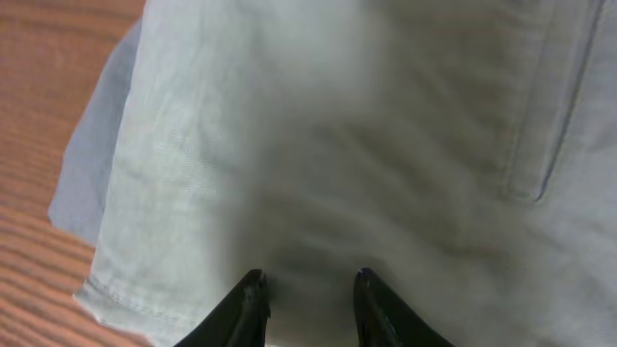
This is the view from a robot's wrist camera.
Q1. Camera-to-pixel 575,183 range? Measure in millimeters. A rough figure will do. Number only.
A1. 102

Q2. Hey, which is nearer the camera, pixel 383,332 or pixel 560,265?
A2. pixel 383,332

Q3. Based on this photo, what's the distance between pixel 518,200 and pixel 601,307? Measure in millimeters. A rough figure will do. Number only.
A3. 41

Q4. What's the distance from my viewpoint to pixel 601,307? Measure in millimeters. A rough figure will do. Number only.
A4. 99

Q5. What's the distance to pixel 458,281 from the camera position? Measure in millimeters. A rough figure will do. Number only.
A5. 106

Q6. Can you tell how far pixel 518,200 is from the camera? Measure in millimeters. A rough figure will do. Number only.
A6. 105

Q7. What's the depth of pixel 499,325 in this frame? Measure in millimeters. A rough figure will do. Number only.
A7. 103

